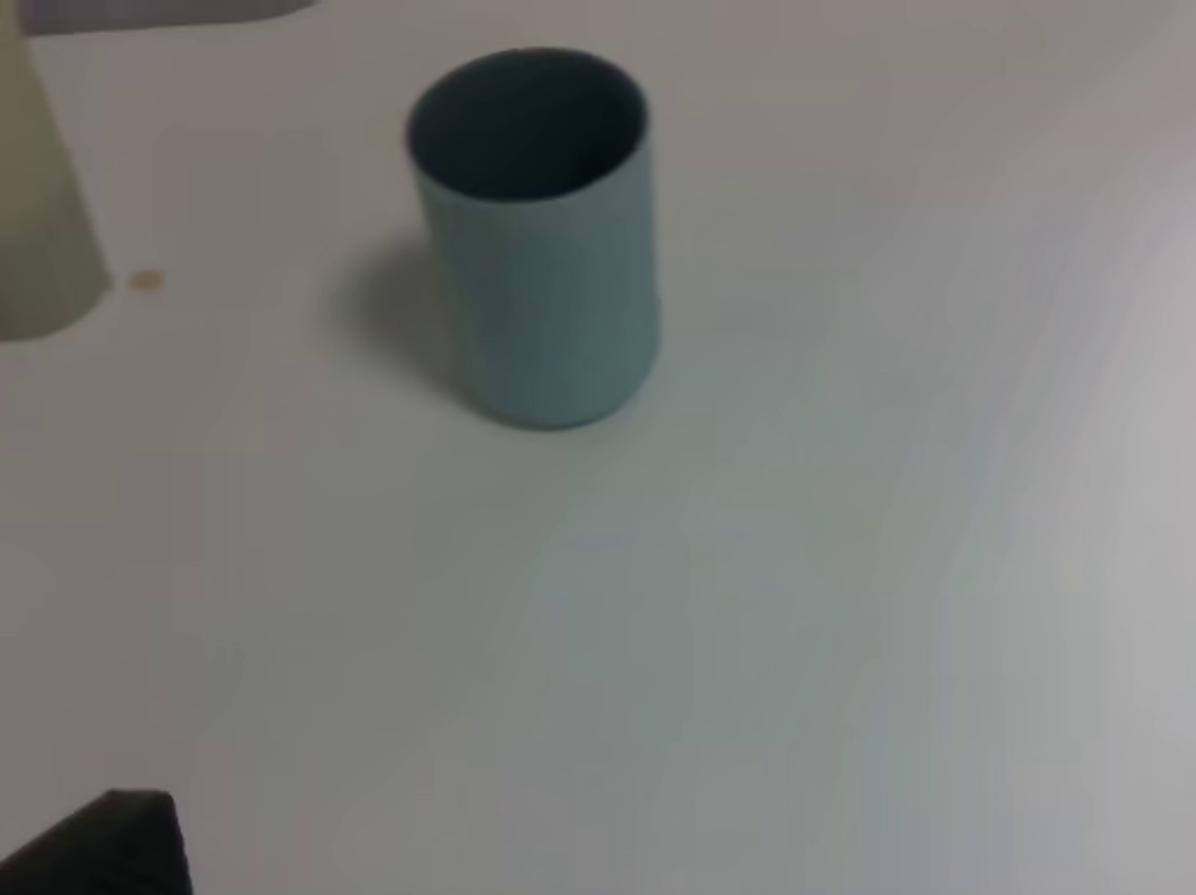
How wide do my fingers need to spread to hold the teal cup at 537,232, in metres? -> Around 0.067 m, I'd say.
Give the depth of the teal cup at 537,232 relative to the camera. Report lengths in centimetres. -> The camera is 38.1 cm from the teal cup at 537,232.
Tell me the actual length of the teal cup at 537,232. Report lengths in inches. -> Roughly 4.4 in.
